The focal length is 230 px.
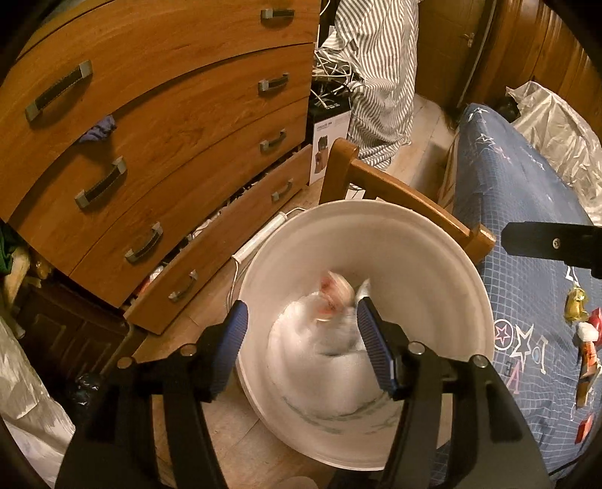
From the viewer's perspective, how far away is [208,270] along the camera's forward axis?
63.3 cm

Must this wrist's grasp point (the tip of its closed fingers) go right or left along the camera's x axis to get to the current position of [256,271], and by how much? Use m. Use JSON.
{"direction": "left", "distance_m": 0.036}

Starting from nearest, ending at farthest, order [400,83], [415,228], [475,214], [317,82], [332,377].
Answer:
1. [415,228]
2. [332,377]
3. [475,214]
4. [317,82]
5. [400,83]

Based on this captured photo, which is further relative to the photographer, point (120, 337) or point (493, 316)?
point (120, 337)

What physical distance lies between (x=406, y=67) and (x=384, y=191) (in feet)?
4.000

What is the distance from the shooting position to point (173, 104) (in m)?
0.272

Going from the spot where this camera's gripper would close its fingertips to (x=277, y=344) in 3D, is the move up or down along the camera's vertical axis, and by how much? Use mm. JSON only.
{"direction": "down", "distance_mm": 84}

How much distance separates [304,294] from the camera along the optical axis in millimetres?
302

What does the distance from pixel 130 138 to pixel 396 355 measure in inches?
15.74

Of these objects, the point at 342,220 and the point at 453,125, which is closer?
the point at 342,220

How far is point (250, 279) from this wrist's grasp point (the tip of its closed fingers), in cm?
5.5

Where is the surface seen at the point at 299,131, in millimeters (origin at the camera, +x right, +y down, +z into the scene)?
(-13, -366, 650)

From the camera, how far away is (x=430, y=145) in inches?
47.89

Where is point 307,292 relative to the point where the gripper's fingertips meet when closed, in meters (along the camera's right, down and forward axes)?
(0.005, 0.021, 0.172)

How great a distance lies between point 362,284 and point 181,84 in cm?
41.3

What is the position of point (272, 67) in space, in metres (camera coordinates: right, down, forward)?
(-0.069, -0.399, 0.387)

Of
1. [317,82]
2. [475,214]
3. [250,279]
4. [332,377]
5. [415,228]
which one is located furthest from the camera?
[317,82]

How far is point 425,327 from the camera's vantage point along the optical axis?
24.5cm

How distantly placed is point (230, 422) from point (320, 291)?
515mm

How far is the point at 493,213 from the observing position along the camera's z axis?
28.7 cm

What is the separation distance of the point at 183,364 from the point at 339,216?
7.47 inches

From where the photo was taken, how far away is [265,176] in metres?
0.640

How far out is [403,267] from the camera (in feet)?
0.835

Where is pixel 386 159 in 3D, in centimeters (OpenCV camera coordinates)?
(41.4, -45.2, 104.2)

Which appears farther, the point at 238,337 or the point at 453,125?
the point at 453,125

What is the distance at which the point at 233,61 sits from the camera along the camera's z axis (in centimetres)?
30.2
